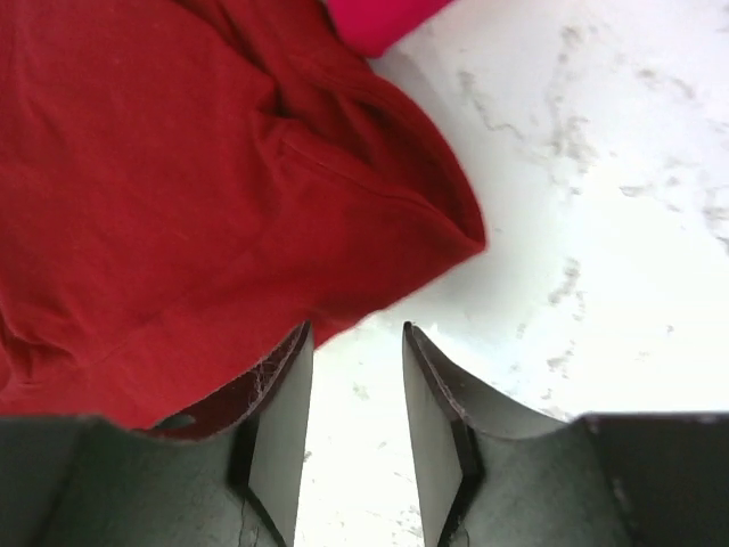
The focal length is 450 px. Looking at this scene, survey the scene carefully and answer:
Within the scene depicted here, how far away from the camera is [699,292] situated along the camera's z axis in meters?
0.134

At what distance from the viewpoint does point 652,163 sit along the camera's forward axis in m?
0.130

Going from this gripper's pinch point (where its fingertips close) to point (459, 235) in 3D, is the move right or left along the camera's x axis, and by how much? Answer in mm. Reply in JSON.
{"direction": "right", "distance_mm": 34}

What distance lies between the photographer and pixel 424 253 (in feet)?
0.512

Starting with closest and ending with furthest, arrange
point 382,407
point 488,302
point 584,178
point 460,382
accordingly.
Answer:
1. point 460,382
2. point 584,178
3. point 488,302
4. point 382,407

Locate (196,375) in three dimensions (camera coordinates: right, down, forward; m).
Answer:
(-0.076, 0.046, 0.203)

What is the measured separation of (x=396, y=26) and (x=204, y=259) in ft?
0.380

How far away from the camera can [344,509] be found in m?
0.207

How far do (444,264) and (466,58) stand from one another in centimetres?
6.6

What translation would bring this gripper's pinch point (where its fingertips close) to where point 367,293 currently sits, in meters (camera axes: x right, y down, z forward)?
(0.004, -0.014, 0.018)

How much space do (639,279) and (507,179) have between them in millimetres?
52

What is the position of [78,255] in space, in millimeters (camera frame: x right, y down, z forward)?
(-134, -9, 208)

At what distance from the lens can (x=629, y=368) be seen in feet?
0.482

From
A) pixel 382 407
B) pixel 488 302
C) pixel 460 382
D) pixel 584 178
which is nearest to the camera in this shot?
pixel 460 382

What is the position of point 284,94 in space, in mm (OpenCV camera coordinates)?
(-28, -64, 158)

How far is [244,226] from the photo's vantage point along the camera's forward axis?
0.577 feet

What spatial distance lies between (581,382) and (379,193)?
9.6cm

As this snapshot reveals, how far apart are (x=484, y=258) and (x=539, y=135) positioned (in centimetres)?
4.3

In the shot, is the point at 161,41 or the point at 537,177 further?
the point at 161,41

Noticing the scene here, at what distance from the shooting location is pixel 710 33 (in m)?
0.117

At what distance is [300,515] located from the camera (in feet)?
0.716

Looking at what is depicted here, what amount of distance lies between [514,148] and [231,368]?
145 millimetres

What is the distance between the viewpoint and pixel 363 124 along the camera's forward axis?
0.149m

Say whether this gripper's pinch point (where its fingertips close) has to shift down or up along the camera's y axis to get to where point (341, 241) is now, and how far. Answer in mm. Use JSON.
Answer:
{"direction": "up", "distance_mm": 33}

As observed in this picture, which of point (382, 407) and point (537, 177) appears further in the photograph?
point (382, 407)

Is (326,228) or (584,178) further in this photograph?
(326,228)

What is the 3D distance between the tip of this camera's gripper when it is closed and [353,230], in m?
0.038
